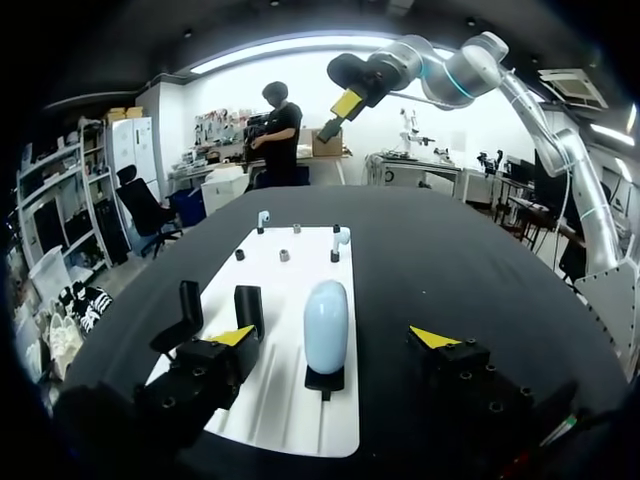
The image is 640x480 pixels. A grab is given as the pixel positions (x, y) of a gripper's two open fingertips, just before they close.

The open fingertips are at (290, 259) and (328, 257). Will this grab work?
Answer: No

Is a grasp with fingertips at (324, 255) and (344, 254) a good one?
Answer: Yes

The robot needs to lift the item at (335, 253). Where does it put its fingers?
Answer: [[321, 255], [347, 254]]

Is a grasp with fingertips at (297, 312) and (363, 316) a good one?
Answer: Yes

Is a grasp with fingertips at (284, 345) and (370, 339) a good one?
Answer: Yes

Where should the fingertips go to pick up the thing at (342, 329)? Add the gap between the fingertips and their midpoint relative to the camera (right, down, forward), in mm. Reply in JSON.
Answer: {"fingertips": [[288, 342], [366, 345]], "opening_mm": 46, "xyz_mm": [-4, 54, 115]}

